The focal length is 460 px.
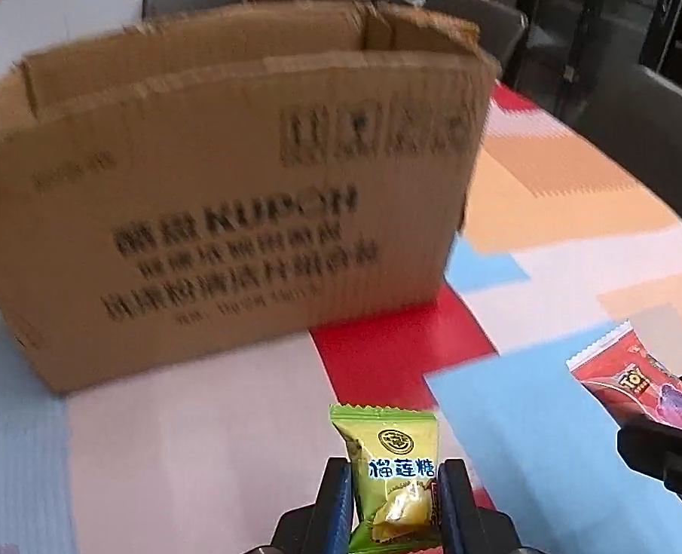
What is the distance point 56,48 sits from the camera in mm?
219

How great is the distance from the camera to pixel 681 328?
0.276 meters

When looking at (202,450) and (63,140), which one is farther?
(202,450)

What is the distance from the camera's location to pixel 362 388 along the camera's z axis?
23.1cm

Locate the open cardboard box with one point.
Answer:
[249,205]

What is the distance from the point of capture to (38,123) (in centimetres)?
12.8

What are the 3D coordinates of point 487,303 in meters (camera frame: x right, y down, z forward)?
(0.092, 0.015, 0.281)

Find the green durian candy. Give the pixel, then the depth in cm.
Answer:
(392, 476), 10.8 cm

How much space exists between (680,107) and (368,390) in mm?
593

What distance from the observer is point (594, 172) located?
442 mm

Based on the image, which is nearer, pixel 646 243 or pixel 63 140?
pixel 63 140

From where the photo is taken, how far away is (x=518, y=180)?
40.8cm

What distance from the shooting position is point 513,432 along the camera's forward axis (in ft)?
0.697

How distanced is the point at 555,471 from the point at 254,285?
0.172 metres

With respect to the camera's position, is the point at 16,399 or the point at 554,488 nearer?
the point at 554,488

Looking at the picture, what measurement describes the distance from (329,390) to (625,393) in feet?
0.469

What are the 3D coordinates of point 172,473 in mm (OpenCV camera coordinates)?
(-81, 87, 192)

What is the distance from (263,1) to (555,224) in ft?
7.605

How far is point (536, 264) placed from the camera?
0.314 m
